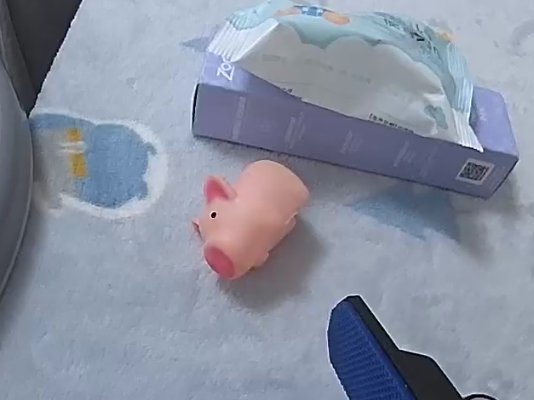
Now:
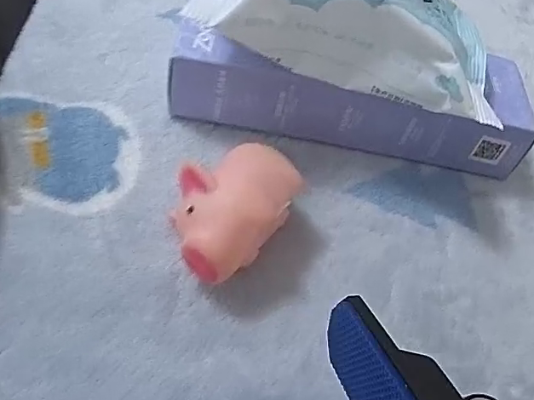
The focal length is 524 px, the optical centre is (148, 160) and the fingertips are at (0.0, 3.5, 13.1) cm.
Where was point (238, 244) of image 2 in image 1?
[253, 246]
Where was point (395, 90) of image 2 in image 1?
[390, 117]
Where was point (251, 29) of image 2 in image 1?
[267, 64]
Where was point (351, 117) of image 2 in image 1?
[352, 140]
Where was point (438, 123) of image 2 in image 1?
[428, 147]
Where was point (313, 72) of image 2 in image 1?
[320, 101]
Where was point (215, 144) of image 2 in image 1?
[233, 160]
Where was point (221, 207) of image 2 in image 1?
[239, 214]
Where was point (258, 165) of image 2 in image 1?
[270, 180]
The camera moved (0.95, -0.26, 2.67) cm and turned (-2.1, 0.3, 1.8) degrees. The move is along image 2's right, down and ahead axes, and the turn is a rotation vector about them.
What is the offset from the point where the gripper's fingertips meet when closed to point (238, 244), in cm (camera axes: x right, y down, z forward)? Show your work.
Same point in image 1: (253, 246)
Lens distortion: small
With the camera's turn undone = (253, 246) rotated by (2.1, -0.3, -1.8) degrees = (252, 223)
Parallax in y = 223 - 244 = -21 px
Pixels from centre = 223 - 160 = 63 px
Depth = (focal length * move down - pixels from centre * move ahead) / parallax = (524 * (-0.26) - 63 * 2.67) / (-21) = (-136.24 - 168.21) / (-21) = -304.45 / (-21) = 14.5 cm
Right of the camera = (x - centre x) * depth / focal length = (238 - 148) * 14.5 / 524 = 2.5 cm
Down from the camera = (y - centre y) * depth / focal length = (244 - 160) * 14.5 / 524 = 2.3 cm
From the fingertips = (right, down, depth) - fingertips = (2.5, 2.3, 14.5) - (0.0, 3.5, 13.1) = (2.5, -1.2, 1.4) cm
If I closed now, would that point be between the fingertips? no
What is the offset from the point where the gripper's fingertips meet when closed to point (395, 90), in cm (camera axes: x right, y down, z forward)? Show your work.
Same point in image 1: (390, 117)
Lens distortion: too large to triangulate
Estimated depth ~ 16.1 cm
Right of the camera ~ 8.3 cm
Down from the camera ~ -2.4 cm
From the fingertips = (right, down, depth) - fingertips = (8.3, -2.4, 16.1) - (0.0, 3.5, 13.1) = (8.3, -5.9, 3.0) cm
If I closed now, would that point be between the fingertips? no
